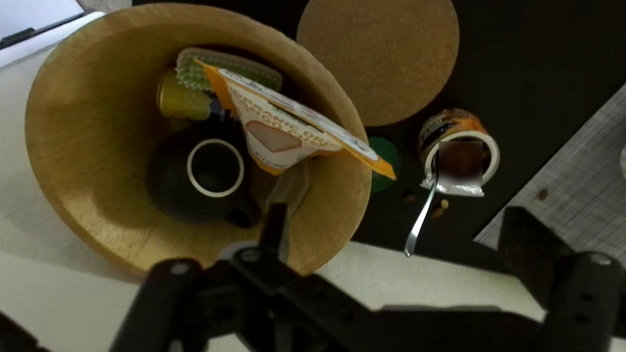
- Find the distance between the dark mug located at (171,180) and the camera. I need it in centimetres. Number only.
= 40
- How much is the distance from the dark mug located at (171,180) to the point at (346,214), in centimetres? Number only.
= 18
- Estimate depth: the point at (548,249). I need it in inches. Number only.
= 5
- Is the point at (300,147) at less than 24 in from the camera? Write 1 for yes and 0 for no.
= 1
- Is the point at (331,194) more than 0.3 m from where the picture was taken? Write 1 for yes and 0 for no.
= 1
